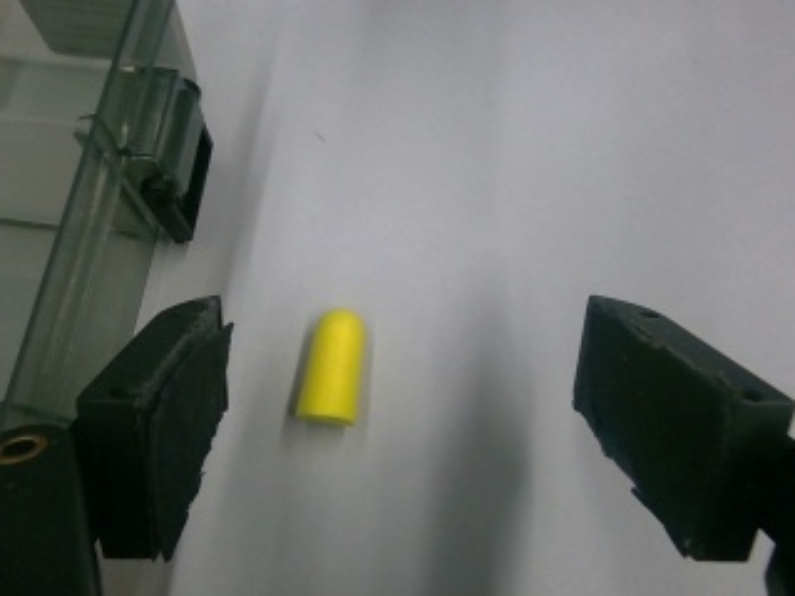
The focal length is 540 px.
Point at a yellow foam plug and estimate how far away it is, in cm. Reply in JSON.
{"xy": [326, 403], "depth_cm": 10.8}
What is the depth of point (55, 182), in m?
0.11
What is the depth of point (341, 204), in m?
0.14
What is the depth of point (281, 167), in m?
0.14
